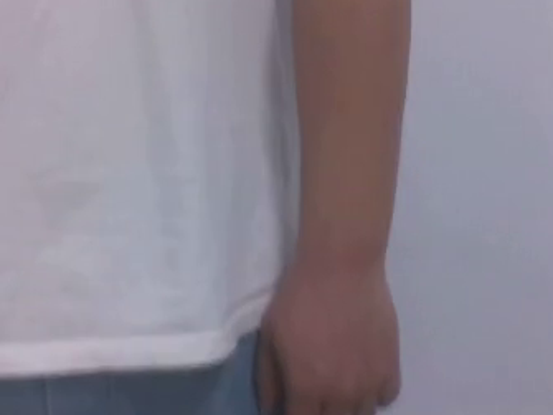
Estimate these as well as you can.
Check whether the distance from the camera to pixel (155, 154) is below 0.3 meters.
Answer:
No.
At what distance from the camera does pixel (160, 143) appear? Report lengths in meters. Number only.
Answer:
0.579
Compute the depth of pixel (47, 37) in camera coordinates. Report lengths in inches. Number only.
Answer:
22.2
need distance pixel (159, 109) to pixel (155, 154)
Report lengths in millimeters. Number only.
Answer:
26
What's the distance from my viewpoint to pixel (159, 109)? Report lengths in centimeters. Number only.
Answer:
57.4
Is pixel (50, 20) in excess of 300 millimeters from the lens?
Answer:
Yes.
